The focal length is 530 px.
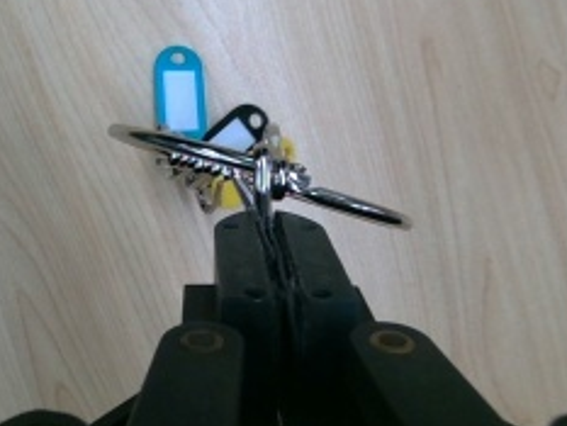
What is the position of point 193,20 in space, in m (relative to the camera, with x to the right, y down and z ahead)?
(-0.041, -0.088, 0.239)

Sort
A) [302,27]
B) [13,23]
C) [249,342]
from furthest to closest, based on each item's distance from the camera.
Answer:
[302,27] > [13,23] > [249,342]

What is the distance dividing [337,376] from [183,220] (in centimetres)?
17.8

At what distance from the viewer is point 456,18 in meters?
0.268

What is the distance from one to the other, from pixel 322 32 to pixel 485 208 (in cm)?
12.1

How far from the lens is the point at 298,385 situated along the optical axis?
0.081 metres

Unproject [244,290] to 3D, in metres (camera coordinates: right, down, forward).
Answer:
(-0.006, 0.012, 0.082)

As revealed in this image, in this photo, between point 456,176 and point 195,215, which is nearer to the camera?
point 195,215

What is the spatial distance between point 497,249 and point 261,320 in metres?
0.237

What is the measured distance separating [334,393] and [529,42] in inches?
9.97

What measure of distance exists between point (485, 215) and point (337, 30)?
0.120 metres

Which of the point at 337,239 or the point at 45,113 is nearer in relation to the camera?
the point at 45,113

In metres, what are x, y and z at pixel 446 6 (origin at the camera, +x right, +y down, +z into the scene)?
(0.077, -0.099, 0.267)

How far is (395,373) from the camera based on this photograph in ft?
0.221

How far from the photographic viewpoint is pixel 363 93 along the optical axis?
0.859 feet

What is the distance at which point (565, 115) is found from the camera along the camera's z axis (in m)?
0.288

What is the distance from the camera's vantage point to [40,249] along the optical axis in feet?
0.764

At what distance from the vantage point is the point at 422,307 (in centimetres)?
28.3

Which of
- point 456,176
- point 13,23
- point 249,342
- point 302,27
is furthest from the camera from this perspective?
point 456,176

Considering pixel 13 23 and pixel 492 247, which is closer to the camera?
pixel 13 23

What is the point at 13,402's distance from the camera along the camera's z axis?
237 mm

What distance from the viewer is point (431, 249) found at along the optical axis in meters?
0.280

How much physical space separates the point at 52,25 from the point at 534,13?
23.1 cm
